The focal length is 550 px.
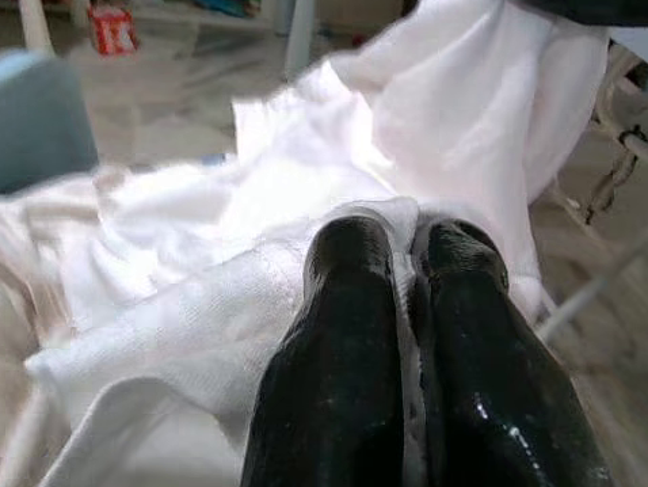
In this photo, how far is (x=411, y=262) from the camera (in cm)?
8.8

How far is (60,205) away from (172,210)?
70mm

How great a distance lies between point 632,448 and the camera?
927 millimetres

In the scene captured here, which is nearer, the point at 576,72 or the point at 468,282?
the point at 468,282

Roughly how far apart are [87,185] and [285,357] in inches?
12.73

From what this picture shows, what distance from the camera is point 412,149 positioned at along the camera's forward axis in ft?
0.742

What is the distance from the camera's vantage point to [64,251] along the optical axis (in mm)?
293

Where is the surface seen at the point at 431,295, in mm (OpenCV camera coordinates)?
(14, 7, 72)

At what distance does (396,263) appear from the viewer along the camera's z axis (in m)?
0.086

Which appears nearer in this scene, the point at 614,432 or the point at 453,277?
the point at 453,277

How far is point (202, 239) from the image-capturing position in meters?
0.282

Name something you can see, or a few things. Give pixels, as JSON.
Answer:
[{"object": "white cloth", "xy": [327, 166]}]

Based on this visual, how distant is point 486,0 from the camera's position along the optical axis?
0.201m

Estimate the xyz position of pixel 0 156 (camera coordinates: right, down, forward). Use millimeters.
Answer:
(-212, -57, 371)

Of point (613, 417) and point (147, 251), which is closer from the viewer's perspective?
point (147, 251)

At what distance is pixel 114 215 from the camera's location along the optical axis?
0.321 metres

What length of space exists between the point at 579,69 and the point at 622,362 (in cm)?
104.3

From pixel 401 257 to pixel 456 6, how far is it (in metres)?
0.158
